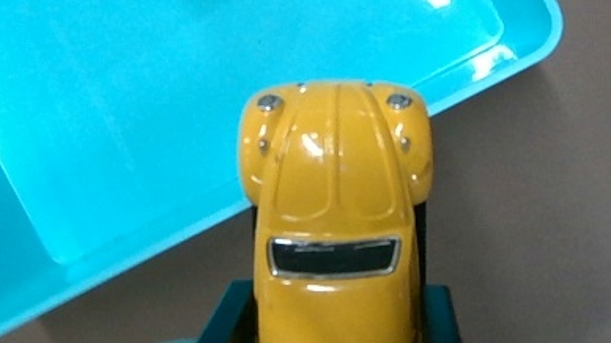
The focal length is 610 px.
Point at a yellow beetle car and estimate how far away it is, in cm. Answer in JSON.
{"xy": [334, 153], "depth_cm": 14.5}
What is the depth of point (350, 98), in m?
0.149
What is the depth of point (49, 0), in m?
0.347
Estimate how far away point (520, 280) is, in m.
0.334
